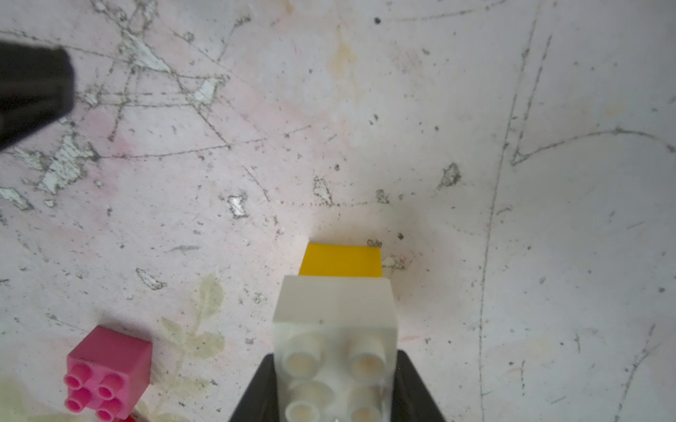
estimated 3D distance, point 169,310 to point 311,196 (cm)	9.7
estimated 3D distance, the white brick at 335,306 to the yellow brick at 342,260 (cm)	4.5
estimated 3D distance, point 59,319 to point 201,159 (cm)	12.8
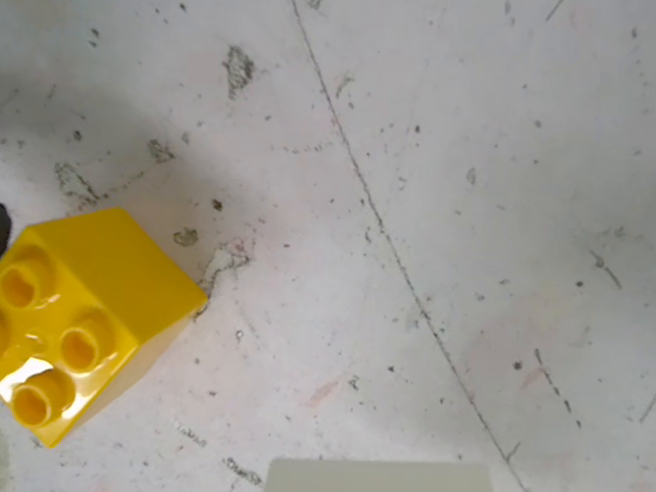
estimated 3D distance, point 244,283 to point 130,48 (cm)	6.0
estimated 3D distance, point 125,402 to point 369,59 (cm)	10.5
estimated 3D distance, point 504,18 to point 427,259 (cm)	5.4
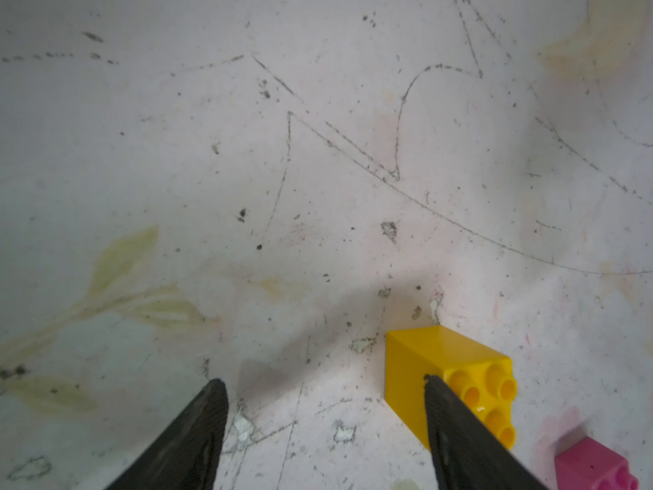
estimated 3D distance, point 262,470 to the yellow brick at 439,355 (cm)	8.5
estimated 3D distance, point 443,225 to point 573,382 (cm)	13.4
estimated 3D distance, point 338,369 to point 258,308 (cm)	4.4
